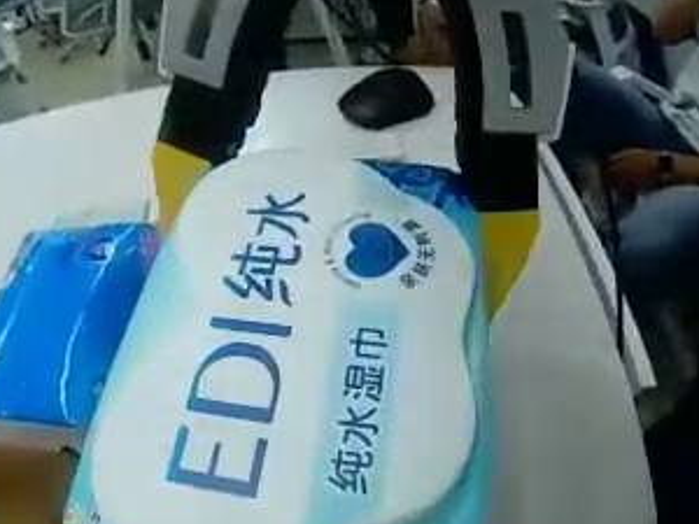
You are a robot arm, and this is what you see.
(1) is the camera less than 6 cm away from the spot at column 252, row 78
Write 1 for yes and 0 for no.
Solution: 0
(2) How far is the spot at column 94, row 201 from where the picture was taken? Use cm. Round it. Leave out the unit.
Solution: 38
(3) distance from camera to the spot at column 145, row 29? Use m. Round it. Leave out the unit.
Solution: 1.87
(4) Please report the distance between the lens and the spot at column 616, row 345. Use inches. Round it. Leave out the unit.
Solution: 11
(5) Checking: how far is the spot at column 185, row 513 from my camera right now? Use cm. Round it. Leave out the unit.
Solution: 8
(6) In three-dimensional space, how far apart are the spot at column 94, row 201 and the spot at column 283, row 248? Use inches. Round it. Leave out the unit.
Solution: 14
